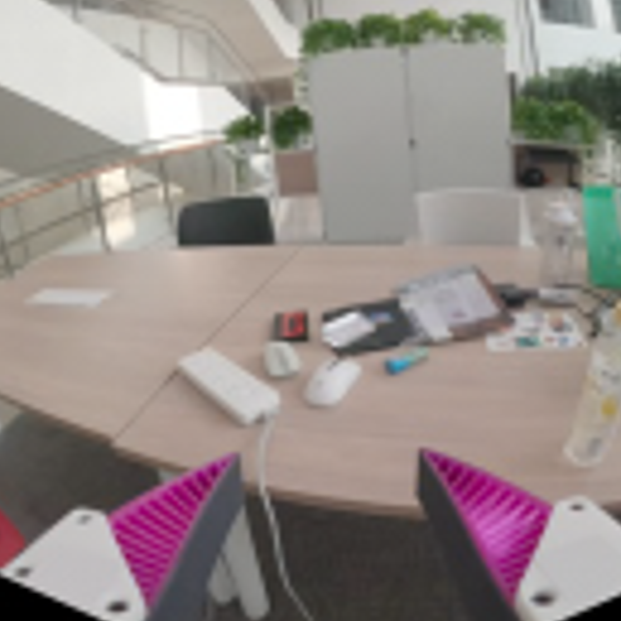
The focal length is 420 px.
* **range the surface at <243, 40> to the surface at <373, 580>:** 7.6 m
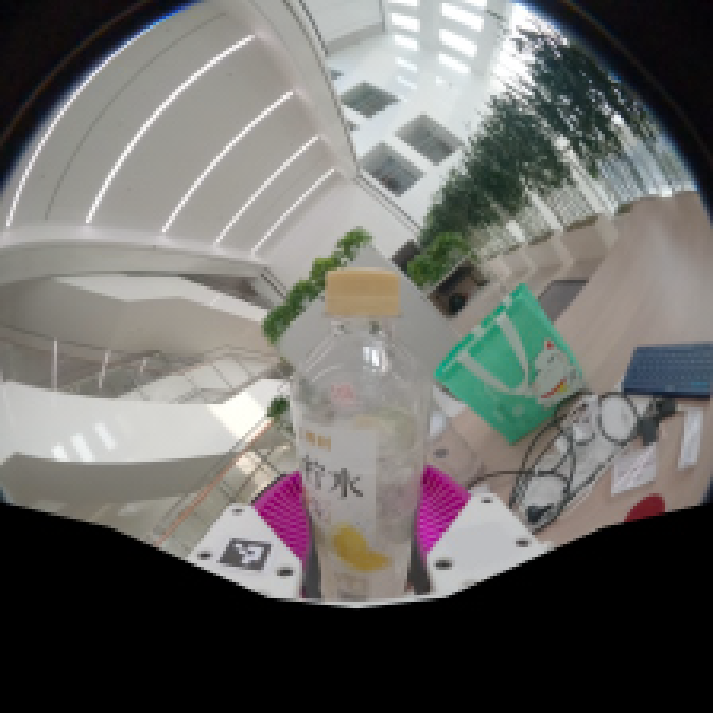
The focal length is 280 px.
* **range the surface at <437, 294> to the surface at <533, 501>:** 2.9 m
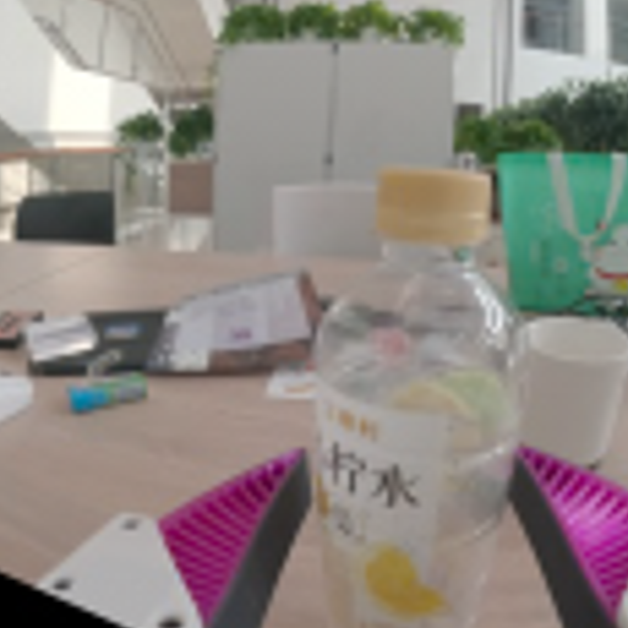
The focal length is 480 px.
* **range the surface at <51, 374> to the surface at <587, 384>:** 0.5 m
